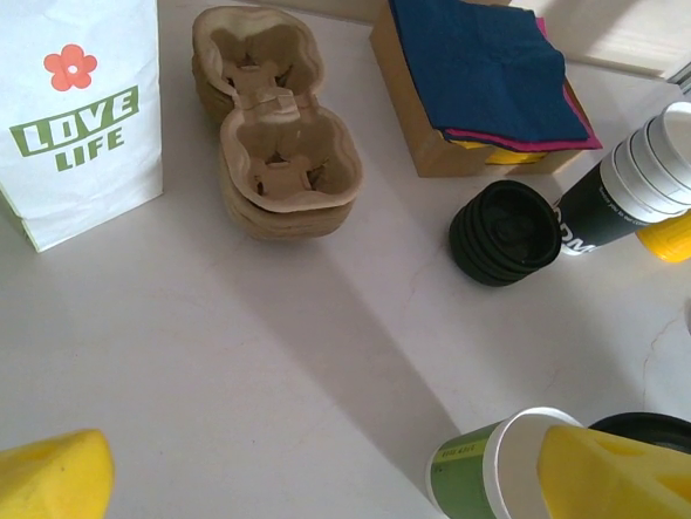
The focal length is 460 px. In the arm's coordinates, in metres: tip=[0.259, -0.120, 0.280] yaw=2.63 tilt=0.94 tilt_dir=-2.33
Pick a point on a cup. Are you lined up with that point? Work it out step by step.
Cup: pixel (492, 480)
Going straight down, the gripper lands at: (208, 487)
Gap right in the image ≈ 0.157 m
Gap up in the image ≈ 0.000 m
Image right, in the arm's axes = (cos(yaw), sin(yaw)) = (cos(2.63), sin(2.63)) = (-0.872, 0.490)
Image up, in the arm's axes = (-sin(yaw), cos(yaw)) = (-0.490, -0.872)
Move = gap right * image right + gap up * image up = 0.157 * (-0.872, 0.490) + 0.000 * (-0.490, -0.872) = (-0.137, 0.077) m
Target = tip + move = (0.259, -0.120) + (-0.137, 0.077) = (0.122, -0.043) m
Length of the move = sqrt((-0.137)^2 + 0.077^2) = 0.157 m
Lined up (within 0.02 m)? 0.157 >= 0.02, so no
